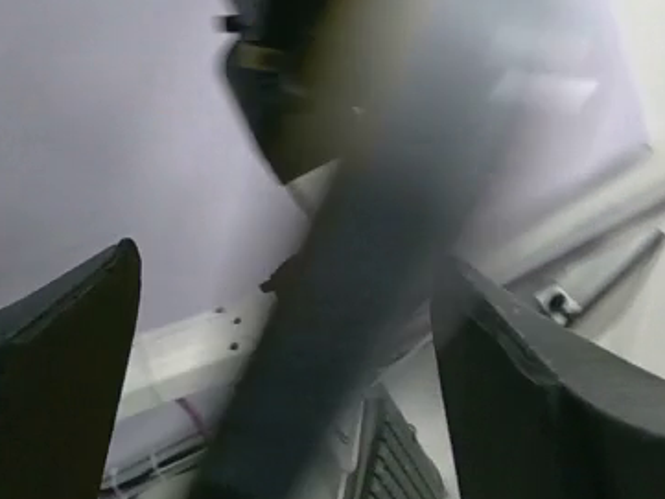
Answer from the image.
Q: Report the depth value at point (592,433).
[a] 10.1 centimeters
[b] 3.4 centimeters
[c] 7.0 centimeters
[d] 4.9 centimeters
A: c
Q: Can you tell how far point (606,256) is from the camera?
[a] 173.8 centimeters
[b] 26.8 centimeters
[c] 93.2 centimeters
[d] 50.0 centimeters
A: c
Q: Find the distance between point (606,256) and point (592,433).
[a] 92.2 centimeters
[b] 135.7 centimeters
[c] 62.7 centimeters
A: a
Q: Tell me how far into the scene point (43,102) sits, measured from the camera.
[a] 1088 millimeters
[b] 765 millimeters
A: b
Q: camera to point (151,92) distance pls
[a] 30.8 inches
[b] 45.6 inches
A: a
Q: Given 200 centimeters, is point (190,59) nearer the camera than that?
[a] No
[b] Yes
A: b
